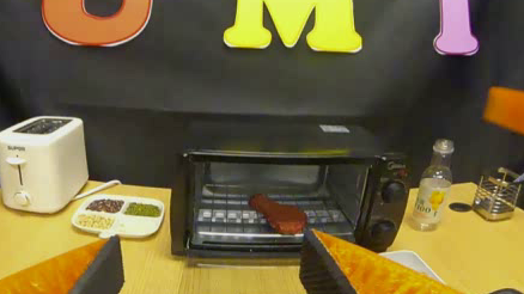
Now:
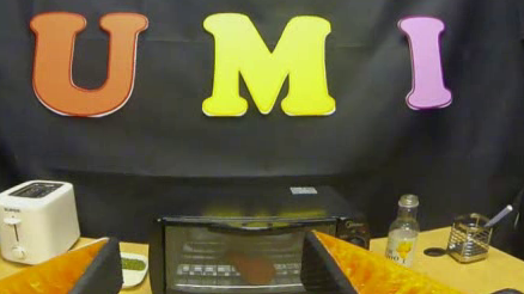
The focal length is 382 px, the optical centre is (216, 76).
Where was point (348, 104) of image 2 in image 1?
[375, 42]
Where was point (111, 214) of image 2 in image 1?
[124, 152]
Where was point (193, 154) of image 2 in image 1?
[213, 89]
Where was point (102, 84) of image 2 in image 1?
[116, 11]
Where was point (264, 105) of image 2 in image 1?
[289, 38]
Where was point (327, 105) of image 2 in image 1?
[353, 42]
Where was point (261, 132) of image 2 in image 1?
[285, 66]
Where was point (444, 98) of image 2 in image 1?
[471, 46]
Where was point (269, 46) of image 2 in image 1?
out of view
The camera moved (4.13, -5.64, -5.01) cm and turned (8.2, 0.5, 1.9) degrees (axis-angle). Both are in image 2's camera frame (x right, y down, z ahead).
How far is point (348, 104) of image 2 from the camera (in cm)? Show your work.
Same point in image 1: (375, 42)
Lens distortion: too large to triangulate
Depth by eye ≈ 92.1 cm
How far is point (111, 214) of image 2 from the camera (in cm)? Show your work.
Same point in image 1: (124, 152)
Lens distortion: too large to triangulate
Depth by eye ≈ 85.5 cm
